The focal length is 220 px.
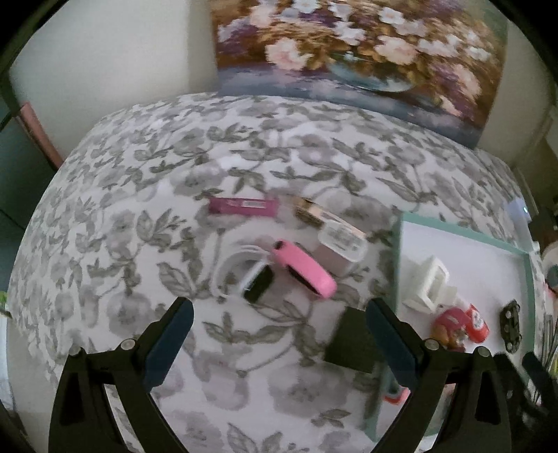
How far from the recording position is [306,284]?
18.2 cm

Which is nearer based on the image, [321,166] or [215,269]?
[215,269]

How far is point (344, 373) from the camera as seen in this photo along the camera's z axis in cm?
16.3

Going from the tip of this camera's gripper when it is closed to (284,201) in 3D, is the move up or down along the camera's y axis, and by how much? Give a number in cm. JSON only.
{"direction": "up", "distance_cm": 7.9}

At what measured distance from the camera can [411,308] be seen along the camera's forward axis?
182 mm

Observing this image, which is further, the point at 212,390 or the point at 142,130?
the point at 142,130

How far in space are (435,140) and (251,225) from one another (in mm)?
389

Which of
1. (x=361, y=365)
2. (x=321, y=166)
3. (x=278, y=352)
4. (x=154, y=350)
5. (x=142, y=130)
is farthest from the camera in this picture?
(x=142, y=130)

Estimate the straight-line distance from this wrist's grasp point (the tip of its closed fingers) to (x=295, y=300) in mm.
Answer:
73

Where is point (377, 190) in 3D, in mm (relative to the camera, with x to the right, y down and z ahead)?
(127, -63, 248)

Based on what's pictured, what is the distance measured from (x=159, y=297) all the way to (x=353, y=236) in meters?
0.206

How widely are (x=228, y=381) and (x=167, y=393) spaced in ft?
0.233

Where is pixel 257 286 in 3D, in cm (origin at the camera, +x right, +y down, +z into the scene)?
(-1.8, 4.1, 18.5)

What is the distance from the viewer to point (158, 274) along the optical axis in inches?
8.40

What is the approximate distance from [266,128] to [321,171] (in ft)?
0.428

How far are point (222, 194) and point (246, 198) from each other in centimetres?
3.8

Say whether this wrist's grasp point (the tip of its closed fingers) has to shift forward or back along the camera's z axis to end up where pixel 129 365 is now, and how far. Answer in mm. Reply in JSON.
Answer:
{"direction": "back", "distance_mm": 77}

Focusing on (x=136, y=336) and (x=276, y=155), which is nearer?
(x=136, y=336)

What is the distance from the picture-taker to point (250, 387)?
0.161 metres

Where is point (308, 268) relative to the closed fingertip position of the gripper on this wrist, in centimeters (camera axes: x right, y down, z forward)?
(2.3, -1.2, 3.2)

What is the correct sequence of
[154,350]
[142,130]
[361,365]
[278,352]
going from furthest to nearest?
[142,130] → [278,352] → [361,365] → [154,350]

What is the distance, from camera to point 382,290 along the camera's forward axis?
0.645ft

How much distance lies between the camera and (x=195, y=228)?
0.237m

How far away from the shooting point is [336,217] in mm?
214

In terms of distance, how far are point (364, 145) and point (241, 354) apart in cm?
32.2

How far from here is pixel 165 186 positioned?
0.264m

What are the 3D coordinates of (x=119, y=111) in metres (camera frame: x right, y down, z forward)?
(-0.507, -0.410, 0.449)
